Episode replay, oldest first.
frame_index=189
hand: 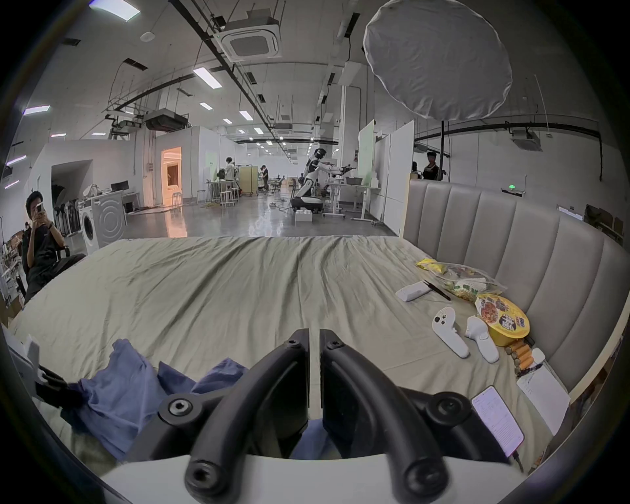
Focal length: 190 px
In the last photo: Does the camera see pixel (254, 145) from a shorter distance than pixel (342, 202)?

No.

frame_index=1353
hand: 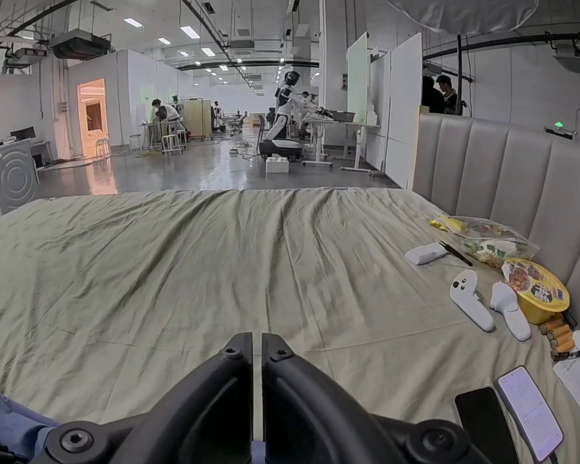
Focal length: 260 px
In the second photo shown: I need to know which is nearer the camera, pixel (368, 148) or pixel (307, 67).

Pixel (368, 148).

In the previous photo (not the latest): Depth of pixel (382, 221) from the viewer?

3.41 meters.

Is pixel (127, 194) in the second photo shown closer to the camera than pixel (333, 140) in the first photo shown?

Yes.

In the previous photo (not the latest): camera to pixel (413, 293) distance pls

0.48 meters.

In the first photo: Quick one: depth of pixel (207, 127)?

5.63 meters.

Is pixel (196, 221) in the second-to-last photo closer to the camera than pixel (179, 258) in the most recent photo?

No.

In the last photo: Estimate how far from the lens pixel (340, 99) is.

5.20 meters.

